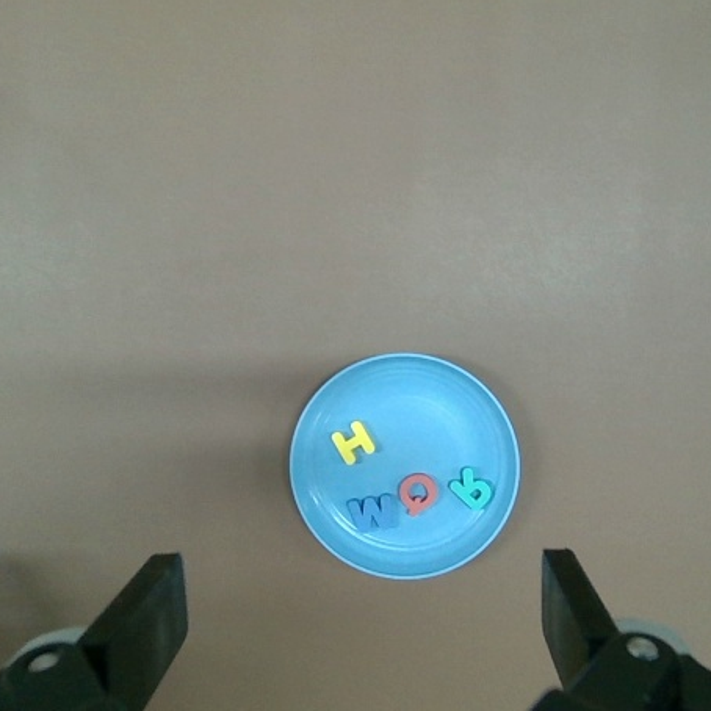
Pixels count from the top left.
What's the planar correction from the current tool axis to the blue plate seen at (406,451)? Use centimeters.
Go 1.6 cm to the right and 8.4 cm down.
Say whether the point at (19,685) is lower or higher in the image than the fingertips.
In the image, the point at (19,685) appears lower than the fingertips.
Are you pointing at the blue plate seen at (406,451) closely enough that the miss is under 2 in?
nope
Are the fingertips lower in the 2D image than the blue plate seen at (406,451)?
Yep.
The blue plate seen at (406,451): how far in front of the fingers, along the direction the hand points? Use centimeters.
That'd be 36.6 cm.
